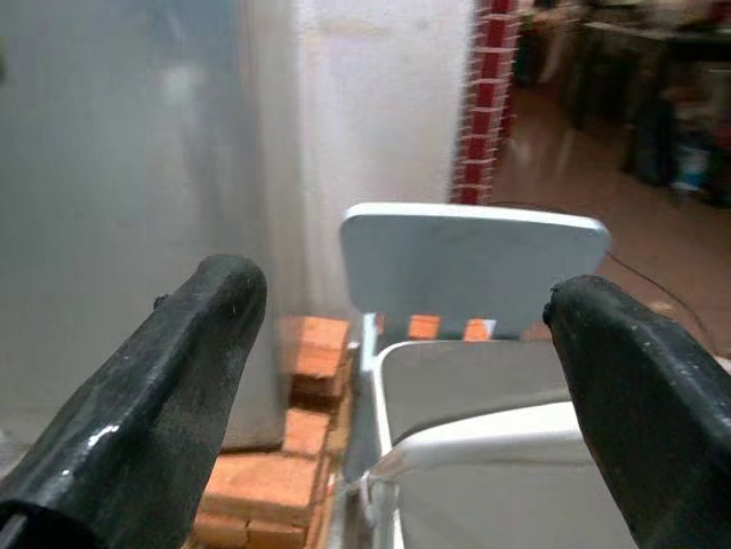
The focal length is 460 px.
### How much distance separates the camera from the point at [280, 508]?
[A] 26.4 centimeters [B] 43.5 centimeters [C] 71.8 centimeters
C

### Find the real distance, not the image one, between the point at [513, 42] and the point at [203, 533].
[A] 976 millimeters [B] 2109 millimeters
A

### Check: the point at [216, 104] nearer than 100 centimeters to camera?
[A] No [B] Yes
B

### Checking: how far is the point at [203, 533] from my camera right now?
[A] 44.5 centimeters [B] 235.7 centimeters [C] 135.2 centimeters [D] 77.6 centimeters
D

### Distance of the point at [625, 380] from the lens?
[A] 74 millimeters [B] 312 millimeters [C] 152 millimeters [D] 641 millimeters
A

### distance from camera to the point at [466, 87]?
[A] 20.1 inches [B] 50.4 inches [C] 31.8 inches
C

